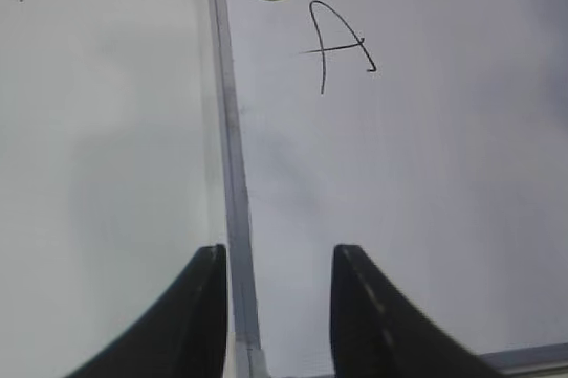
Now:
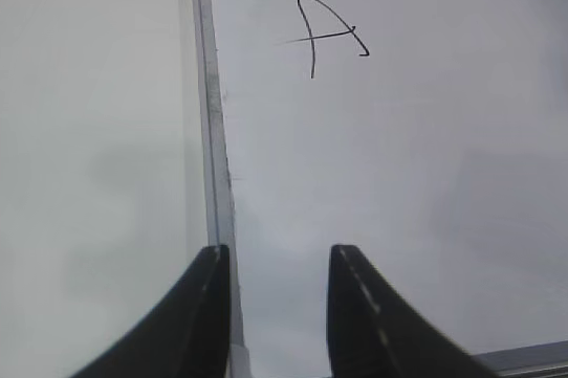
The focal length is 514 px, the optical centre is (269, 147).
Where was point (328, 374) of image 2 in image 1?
[332, 370]
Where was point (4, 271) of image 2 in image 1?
[59, 276]
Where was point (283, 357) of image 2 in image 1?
[294, 357]
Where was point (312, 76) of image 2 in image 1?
[322, 92]
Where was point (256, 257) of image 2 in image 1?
[271, 269]
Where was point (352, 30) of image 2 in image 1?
[361, 43]
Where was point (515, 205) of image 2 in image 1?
[494, 227]
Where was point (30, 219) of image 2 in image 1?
[76, 228]
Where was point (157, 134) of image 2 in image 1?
[182, 148]
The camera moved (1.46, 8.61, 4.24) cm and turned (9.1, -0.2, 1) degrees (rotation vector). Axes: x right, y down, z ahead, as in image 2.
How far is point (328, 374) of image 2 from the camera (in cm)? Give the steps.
Match in image 1: (332, 370)
Lens distortion: small
Corrected for the turn = (332, 370) rotated by (-9.1, 0.2, -1) degrees = (344, 474)
Disparity in y = 474 - 374 = 100 px
Pixels from centre = 474 - 147 = 327 px
Depth = (focal length * move down - pixels from centre * move ahead) / disparity = (514 * 8.61 - 327 * 4.24) / 100 = (4425.54 - 1386.48) / 100 = 3039.06 / 100 = 30.4 cm
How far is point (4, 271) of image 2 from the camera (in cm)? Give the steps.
Match in image 1: (59, 276)
Lens distortion: small
Corrected for the turn = (59, 276) rotated by (-9.1, 0.2, -1) degrees = (53, 371)
Disparity in y = 371 - 271 = 100 px
Pixels from centre = 371 - 147 = 224 px
Depth = (focal length * move down - pixels from centre * move ahead) / disparity = (514 * 8.61 - 224 * 4.24) / 100 = (4425.54 - 949.76) / 100 = 3475.78 / 100 = 34.8 cm
